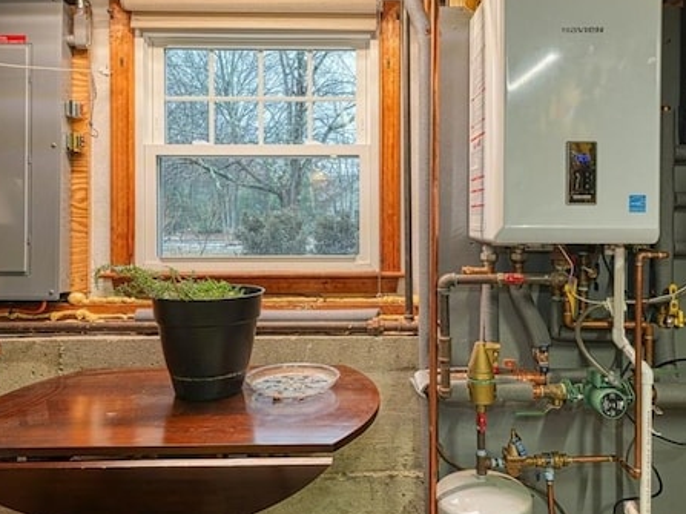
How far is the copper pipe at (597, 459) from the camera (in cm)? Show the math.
Edges: (571, 459), (618, 458)
True size ≈ 14.8 cm
Apparent size = √((618 − 571)² + (459 − 458)²) = 47 px
Focal length ≈ 540 px
Depth = focal length × true size / apparent size = 540 × 14.8 / 47 = 170.0 cm
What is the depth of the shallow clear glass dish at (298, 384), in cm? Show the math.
Edges: (245, 383), (340, 377)
True size ≈ 28.7 cm
Apparent size = √((340 − 245)² + (383 − 377)²) = 95 px
Depth = focal length × true size / apparent size = 540 × 28.7 / 95 = 163.1 cm
